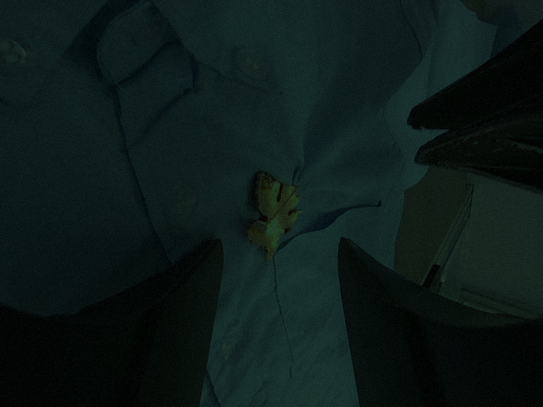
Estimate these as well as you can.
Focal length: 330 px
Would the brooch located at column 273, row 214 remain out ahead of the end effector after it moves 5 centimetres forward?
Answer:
No
